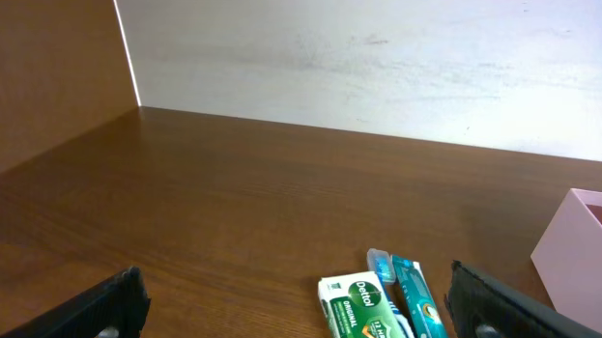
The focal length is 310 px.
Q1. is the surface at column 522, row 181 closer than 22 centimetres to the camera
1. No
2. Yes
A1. 1. No

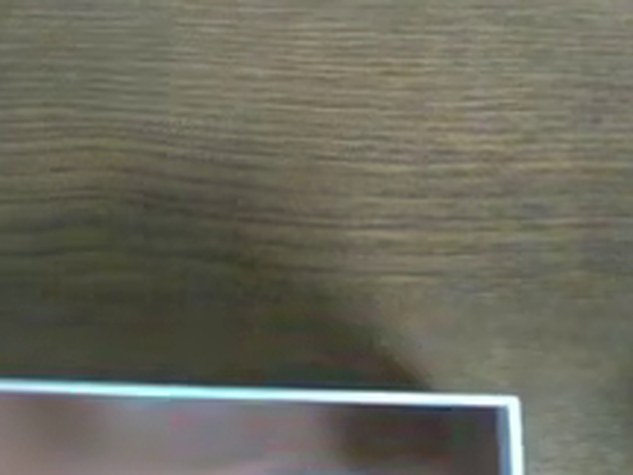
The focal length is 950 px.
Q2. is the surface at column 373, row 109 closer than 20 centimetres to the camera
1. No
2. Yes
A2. 1. No

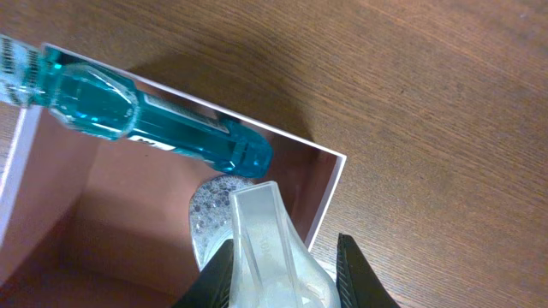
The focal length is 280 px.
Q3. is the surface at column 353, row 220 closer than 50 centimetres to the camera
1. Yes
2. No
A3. 1. Yes

